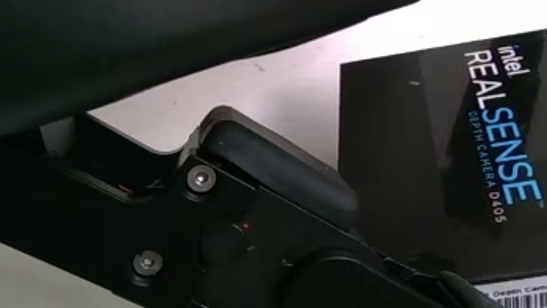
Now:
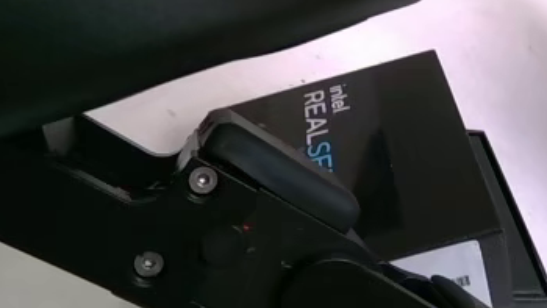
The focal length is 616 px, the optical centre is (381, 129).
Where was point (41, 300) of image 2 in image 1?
hidden
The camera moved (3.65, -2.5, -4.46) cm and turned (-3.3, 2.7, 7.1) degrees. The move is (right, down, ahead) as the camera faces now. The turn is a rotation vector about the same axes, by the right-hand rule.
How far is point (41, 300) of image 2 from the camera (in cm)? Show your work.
Match in image 1: hidden, so can't triangulate
Depth ≈ 20.6 cm
